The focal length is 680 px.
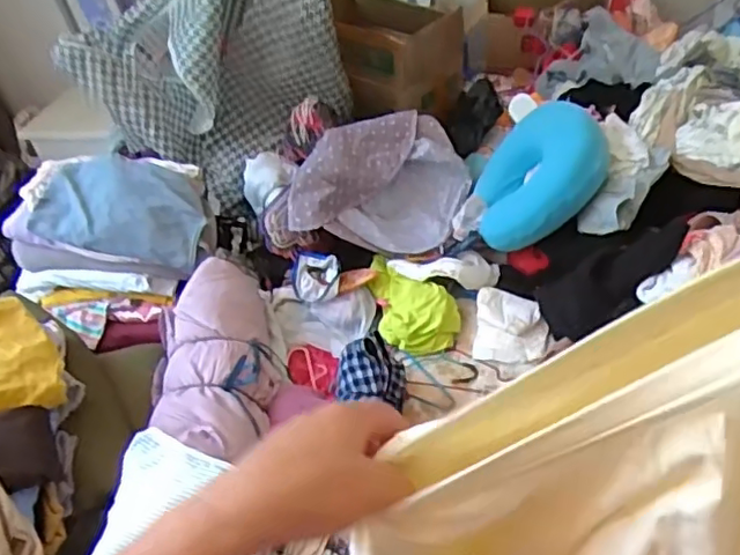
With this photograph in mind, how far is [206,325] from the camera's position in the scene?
1066 mm

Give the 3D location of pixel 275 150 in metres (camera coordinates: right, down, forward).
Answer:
(-0.196, -0.263, 1.486)

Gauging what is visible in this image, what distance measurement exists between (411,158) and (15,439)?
86.4 centimetres

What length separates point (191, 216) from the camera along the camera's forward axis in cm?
125.0

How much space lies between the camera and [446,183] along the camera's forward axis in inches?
54.19

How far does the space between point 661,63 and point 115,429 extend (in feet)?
4.115

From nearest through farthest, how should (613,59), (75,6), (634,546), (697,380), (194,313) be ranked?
(697,380)
(634,546)
(194,313)
(613,59)
(75,6)

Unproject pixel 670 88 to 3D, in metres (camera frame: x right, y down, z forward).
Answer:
(0.555, -0.345, 1.269)

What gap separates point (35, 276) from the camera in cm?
127.3

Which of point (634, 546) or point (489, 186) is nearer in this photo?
point (634, 546)

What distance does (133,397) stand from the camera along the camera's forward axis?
109.5 centimetres

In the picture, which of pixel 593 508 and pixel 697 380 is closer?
pixel 697 380

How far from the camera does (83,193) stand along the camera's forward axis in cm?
124.1

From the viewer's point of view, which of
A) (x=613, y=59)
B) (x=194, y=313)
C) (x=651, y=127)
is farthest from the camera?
(x=613, y=59)

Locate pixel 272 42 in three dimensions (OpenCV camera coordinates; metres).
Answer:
(-0.182, -0.443, 1.357)

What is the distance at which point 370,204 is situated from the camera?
1.328 metres

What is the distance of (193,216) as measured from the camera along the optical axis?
1.253m

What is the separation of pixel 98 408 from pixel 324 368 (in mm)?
354

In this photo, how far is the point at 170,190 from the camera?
49.62 inches

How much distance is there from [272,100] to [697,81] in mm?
815

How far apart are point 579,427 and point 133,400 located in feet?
3.061

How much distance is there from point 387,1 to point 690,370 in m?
1.539

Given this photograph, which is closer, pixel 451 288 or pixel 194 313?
pixel 194 313
